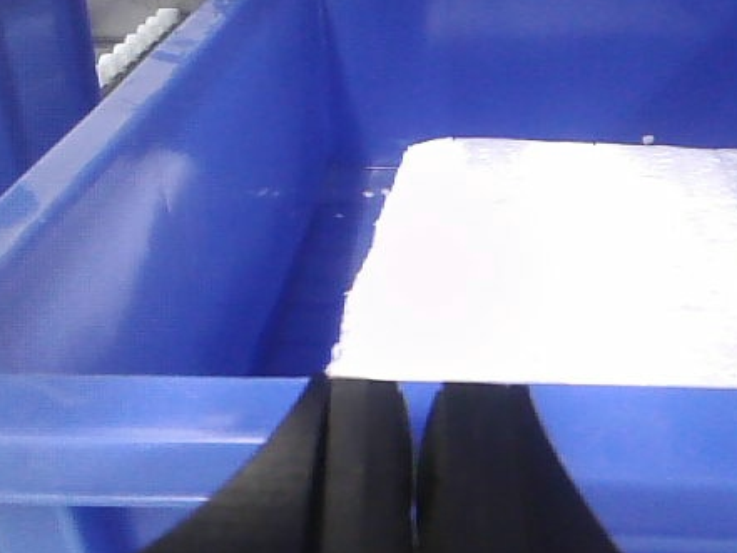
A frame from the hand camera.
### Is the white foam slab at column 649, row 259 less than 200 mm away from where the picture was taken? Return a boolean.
False

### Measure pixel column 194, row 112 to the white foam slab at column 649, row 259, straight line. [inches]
7.8 in.

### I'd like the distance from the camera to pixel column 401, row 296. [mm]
328 mm.

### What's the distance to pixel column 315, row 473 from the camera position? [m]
0.094 m.

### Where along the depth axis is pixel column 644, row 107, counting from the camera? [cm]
56.3 cm.

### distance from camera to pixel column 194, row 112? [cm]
31.0 cm.

